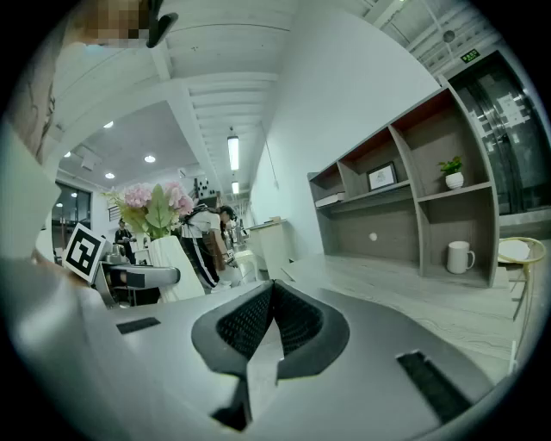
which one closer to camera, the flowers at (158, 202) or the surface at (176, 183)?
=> The flowers at (158, 202) is nearer.
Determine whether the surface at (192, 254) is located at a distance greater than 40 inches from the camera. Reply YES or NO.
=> YES
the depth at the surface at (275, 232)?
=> About 56 inches.
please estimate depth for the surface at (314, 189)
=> It's roughly 34 inches from the lens.
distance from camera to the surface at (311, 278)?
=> 22 inches, roughly.
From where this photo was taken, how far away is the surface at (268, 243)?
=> 54 inches.
